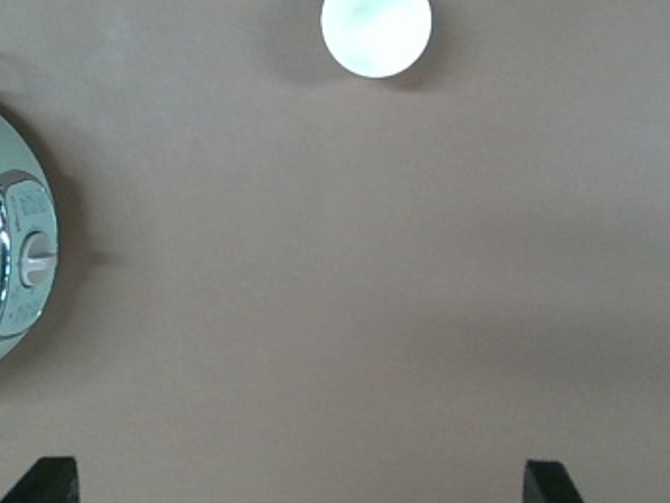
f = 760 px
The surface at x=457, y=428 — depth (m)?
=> 0.637 m or so.
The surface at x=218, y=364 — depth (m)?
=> 0.636 m or so.
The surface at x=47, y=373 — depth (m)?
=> 0.642 m or so.
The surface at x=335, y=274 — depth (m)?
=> 0.623 m or so.
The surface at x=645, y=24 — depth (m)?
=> 0.588 m or so.
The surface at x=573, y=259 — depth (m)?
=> 0.615 m or so.
